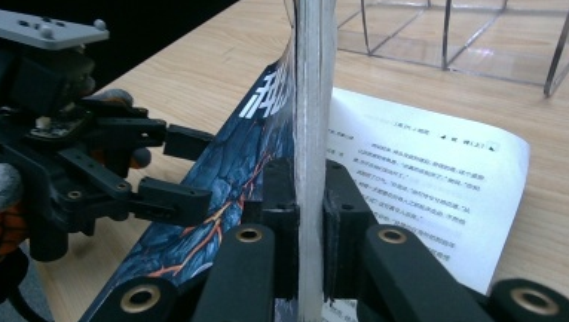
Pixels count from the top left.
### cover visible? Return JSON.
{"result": true}

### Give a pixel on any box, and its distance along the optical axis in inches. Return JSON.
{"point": [473, 30], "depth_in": 13}

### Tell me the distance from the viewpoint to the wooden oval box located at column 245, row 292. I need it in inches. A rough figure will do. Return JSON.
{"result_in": null}

